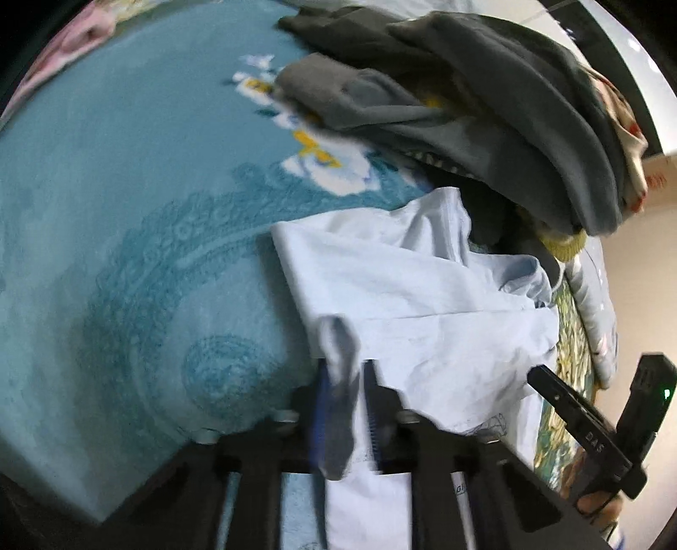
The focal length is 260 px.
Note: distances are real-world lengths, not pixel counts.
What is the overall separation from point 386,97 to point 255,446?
240mm

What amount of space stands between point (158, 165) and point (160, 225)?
4.7 cm

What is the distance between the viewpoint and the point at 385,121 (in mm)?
172

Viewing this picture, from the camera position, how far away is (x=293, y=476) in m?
0.13

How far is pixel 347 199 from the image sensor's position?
184 mm

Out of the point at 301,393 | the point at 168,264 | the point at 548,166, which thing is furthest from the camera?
the point at 548,166

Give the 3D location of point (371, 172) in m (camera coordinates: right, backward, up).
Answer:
(0.023, -0.199, 0.099)

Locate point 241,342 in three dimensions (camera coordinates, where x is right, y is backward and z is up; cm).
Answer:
(-5.7, -13.5, -2.8)

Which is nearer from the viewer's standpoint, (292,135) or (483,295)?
(292,135)

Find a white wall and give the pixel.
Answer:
[626, 38]

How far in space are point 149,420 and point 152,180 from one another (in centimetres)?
14.5

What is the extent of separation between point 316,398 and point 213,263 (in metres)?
0.10

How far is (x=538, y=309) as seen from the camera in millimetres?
255

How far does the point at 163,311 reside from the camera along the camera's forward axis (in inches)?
4.60

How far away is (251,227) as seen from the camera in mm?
148

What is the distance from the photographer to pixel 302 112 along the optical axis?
18.1 centimetres

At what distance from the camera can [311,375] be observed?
14.8 centimetres

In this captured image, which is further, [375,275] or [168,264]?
[375,275]

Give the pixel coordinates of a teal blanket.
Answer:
(126, 190)
